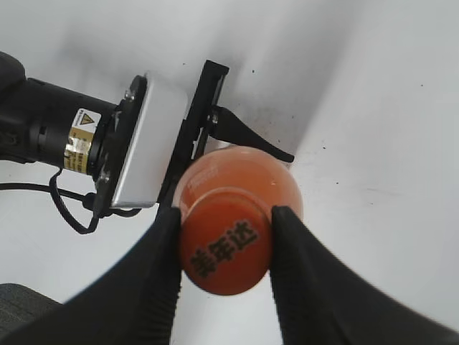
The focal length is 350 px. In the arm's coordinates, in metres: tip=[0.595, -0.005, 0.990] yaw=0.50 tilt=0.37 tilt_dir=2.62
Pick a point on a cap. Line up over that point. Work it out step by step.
Cap: pixel (224, 250)
Going straight down, the gripper lands at: (227, 233)
Error right in the picture ≈ 0.002 m
Error up in the picture ≈ -0.001 m
Picture right, in the arm's axes = (cos(yaw), sin(yaw)) = (cos(0.50), sin(0.50)) = (0.878, 0.479)
Picture up, in the arm's axes = (-sin(yaw), cos(yaw)) = (-0.479, 0.878)
Move = error right * picture right + error up * picture up = 0.002 * (0.878, 0.479) + (-0.001) * (-0.479, 0.878) = (0.002, 0.000) m
Goal = tip + move = (0.595, -0.005) + (0.002, 0.000) = (0.597, -0.005) m
Length of the move = sqrt(0.002^2 + 0.000^2) = 0.002 m
Lined up before moving (within 0.02 m)? 0.002 < 0.02, so yes
